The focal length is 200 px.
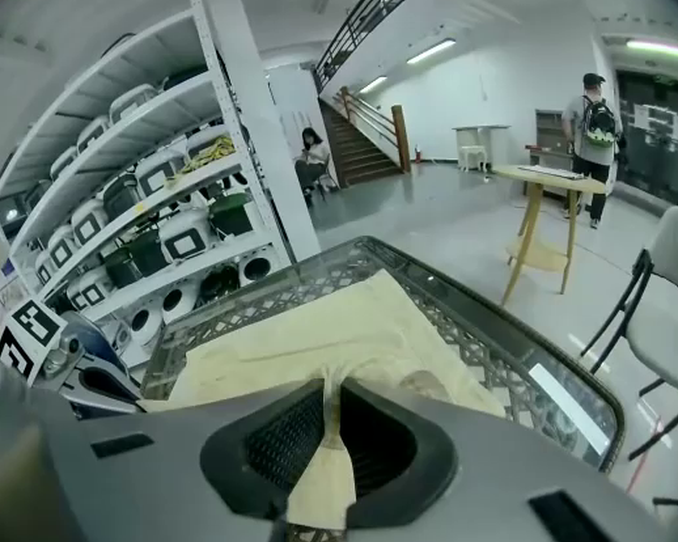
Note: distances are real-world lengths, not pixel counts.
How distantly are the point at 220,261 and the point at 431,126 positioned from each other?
4594mm

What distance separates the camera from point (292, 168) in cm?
127.3

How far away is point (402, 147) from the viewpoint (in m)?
3.329

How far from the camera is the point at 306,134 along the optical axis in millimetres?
2714

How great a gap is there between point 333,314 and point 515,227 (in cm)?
226.9

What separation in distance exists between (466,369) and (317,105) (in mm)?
3803

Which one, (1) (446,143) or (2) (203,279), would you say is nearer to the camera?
(2) (203,279)

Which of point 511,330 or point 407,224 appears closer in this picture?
point 511,330

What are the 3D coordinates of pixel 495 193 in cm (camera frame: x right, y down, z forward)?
(204.1, -104.3, 213.6)

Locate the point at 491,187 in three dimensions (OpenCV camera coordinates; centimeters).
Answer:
(199.7, -111.4, 215.1)

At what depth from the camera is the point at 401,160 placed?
137.44 inches

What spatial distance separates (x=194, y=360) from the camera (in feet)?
0.897

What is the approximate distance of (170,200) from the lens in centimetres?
114.8

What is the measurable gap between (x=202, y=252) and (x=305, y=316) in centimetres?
102.4

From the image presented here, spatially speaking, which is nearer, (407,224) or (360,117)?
(407,224)

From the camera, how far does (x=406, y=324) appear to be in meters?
0.263

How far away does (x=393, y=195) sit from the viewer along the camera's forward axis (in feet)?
8.697
